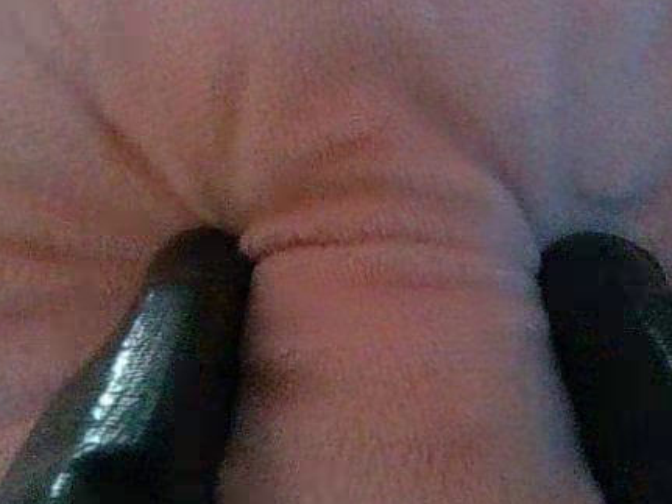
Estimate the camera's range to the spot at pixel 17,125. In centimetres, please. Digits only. 9.0
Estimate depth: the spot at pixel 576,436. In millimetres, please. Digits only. 72
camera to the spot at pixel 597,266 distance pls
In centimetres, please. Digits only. 8.0
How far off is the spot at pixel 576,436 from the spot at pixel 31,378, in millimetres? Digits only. 73
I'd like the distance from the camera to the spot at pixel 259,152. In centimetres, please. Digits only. 8.2
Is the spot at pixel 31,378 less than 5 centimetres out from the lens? no
